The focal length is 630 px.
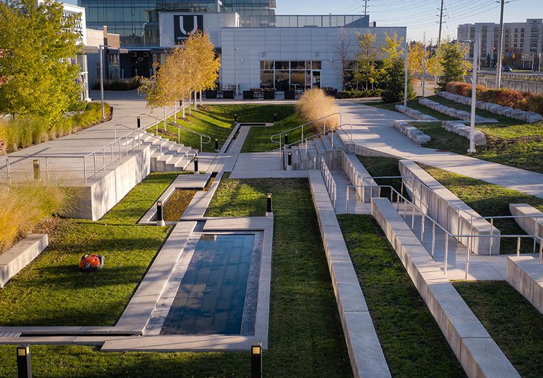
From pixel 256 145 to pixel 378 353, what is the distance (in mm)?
24403

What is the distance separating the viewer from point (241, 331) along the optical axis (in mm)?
10344

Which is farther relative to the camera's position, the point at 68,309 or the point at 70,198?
the point at 70,198

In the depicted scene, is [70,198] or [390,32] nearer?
[70,198]

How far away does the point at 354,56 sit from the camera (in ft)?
184

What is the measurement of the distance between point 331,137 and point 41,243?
48.9ft

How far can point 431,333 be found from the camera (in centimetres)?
922

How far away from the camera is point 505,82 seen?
1834 inches

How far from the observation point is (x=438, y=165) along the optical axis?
19.5m

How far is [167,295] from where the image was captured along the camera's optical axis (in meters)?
11.9

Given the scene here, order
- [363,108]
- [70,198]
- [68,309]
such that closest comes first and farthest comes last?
[68,309] → [70,198] → [363,108]

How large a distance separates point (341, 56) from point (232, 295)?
4663 cm

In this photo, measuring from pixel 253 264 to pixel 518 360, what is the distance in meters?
6.90

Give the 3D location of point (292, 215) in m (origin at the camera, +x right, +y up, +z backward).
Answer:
(0.59, -0.74, -17.44)

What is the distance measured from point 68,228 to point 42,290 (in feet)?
12.0

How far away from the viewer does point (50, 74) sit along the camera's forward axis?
975 inches

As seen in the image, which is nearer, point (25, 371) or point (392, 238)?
point (25, 371)

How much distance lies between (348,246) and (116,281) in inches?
194

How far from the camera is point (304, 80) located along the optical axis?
186ft

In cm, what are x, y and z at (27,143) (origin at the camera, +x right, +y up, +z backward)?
(-907, 171, -2357)

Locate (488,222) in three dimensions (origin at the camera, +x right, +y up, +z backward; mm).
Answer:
(4573, -710, -13227)

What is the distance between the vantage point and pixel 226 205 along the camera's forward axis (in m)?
18.8

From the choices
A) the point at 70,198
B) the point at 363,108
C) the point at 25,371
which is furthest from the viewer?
the point at 363,108
